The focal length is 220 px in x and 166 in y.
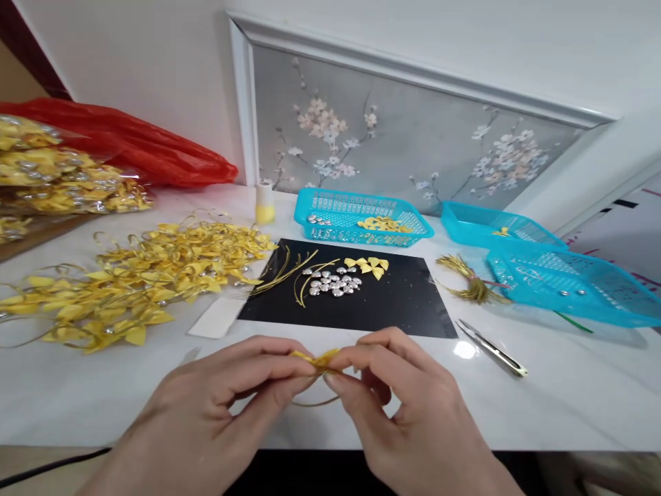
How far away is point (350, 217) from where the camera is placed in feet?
1.773

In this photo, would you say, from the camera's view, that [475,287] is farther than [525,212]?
No

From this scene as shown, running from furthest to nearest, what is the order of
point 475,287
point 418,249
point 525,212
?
point 525,212, point 418,249, point 475,287

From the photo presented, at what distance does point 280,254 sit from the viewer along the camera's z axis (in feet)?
1.268

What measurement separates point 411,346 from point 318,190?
1.553 feet

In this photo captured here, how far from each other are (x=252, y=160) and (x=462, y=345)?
65.3 cm

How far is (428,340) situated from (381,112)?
22.55 inches

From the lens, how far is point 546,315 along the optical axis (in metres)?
0.355

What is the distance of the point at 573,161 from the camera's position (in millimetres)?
497

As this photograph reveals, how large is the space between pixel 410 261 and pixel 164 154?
540 mm

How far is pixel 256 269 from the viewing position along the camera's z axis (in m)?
0.349

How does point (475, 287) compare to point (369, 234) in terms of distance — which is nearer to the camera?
point (475, 287)

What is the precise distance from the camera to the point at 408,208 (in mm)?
527

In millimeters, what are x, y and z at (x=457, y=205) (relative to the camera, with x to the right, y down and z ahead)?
(363, -160, 601)

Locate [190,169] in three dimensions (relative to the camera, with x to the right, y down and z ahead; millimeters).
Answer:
(-272, -204, 450)

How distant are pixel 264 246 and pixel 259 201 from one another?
0.112 metres

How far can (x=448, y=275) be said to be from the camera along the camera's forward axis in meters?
0.404

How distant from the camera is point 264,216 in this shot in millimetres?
434

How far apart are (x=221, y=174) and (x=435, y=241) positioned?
0.537m

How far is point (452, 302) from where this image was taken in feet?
1.144

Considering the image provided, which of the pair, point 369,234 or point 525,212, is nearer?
point 369,234

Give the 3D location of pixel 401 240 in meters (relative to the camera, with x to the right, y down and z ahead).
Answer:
(0.161, -0.023, 0.480)

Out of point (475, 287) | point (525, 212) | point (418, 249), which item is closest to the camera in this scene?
point (475, 287)
